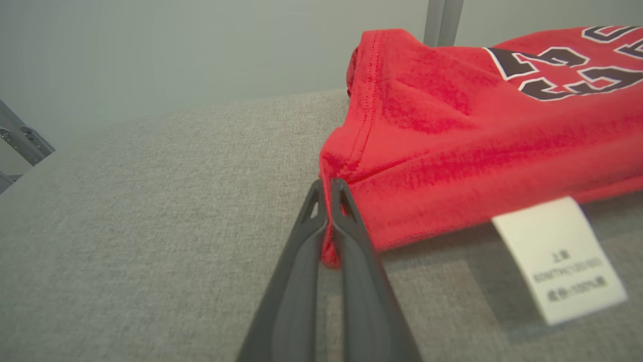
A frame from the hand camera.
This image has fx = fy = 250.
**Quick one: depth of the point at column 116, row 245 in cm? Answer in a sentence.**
From where the picture was taken, the point at column 116, row 245 is about 13 centimetres away.

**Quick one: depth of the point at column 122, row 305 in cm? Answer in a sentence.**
From where the picture was taken, the point at column 122, row 305 is about 10 centimetres away.

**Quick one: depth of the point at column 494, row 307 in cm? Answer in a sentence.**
From where the picture was taken, the point at column 494, row 307 is about 8 centimetres away.

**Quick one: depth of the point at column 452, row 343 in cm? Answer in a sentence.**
From where the picture was taken, the point at column 452, row 343 is about 8 centimetres away.

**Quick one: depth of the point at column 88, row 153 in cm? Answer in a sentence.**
From where the picture was taken, the point at column 88, row 153 is about 21 centimetres away.

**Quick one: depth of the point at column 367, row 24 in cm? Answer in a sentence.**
From where the picture was taken, the point at column 367, row 24 is about 46 centimetres away.

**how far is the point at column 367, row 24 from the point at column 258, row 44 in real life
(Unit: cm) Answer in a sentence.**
Measured point to point, the point at column 258, row 44 and the point at column 367, row 24 are 21 centimetres apart.

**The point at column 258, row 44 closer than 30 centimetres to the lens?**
Nope.

